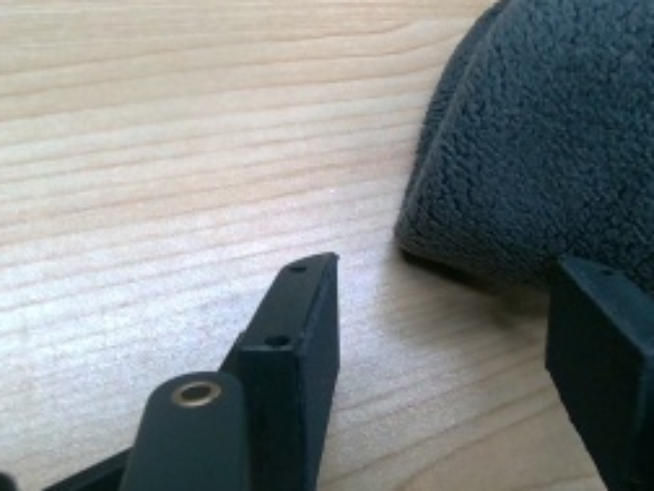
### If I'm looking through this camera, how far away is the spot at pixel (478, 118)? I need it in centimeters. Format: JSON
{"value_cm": 12.0}

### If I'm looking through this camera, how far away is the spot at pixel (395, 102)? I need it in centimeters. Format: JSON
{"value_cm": 15.9}

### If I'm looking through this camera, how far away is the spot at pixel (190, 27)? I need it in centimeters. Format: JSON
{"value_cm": 16.6}

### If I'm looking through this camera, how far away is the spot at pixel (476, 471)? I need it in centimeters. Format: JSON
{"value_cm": 10.9}

